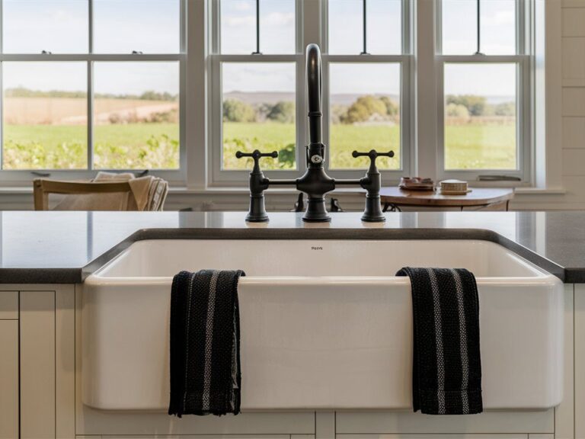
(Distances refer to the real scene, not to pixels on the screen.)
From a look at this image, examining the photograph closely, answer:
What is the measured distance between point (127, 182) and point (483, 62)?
2.89 m

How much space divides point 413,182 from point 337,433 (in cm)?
306

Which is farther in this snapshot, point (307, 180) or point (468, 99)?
point (468, 99)

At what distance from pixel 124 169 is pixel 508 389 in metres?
4.34

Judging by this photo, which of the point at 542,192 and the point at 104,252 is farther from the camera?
the point at 542,192

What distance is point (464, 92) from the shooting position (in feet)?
16.2

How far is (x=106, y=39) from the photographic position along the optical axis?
4.95 metres

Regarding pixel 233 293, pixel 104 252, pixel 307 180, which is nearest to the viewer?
pixel 233 293

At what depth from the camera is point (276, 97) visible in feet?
16.2

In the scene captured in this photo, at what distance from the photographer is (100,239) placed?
1313 millimetres

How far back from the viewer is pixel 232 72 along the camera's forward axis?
4.94 m

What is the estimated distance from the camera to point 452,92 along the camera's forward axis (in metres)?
4.93

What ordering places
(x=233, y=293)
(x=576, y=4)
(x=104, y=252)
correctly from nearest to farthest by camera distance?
(x=233, y=293), (x=104, y=252), (x=576, y=4)

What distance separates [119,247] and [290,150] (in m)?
3.75

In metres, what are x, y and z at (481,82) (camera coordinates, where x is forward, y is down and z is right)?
(4.95, -0.99, 1.38)

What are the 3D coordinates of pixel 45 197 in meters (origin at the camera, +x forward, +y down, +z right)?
(3.16, -0.10, -1.12)

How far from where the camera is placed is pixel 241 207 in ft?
15.6

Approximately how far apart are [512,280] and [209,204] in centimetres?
381

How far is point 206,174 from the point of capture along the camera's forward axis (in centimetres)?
484

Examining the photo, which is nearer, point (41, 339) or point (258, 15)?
point (41, 339)

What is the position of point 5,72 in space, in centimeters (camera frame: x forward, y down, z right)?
(499, -105, -205)

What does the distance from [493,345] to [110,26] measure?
4589 mm

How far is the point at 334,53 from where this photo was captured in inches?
193
